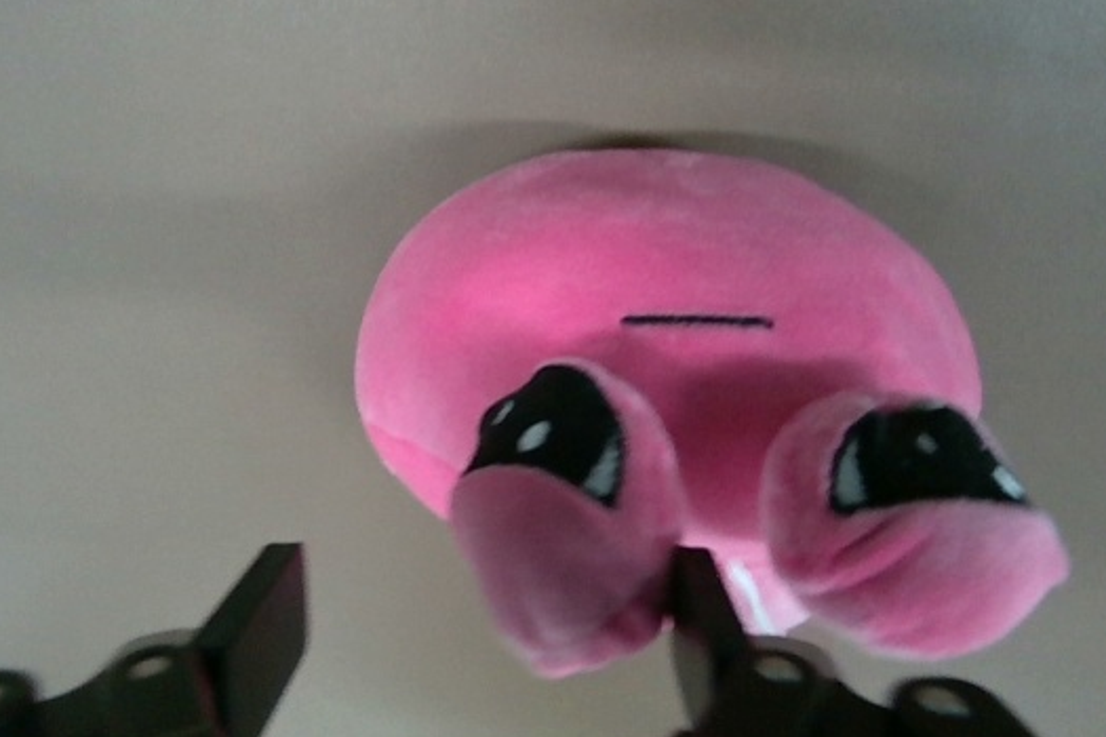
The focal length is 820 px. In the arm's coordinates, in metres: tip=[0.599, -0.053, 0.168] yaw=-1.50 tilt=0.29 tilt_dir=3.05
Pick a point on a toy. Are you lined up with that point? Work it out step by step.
Toy: pixel (668, 302)
Spot straight below the gripper: (529, 308)
Gap right in the image ≈ 0.038 m
Gap up in the image ≈ 0.053 m
Image right, in the arm's axes = (cos(yaw), sin(yaw)) = (cos(-1.50), sin(-1.50)) = (0.071, -0.997)
Image up, in the arm's axes = (-sin(yaw), cos(yaw)) = (0.997, 0.071)
Move = gap right * image right + gap up * image up = 0.038 * (0.071, -0.997) + 0.053 * (0.997, 0.071) = (0.056, -0.034) m
Goal = tip + move = (0.599, -0.053) + (0.056, -0.034) = (0.655, -0.087) m
Distance to move = sqrt(0.056^2 + (-0.034)^2) = 0.066 m
Lined up (within 0.02 m)? 0.066 >= 0.02, so no
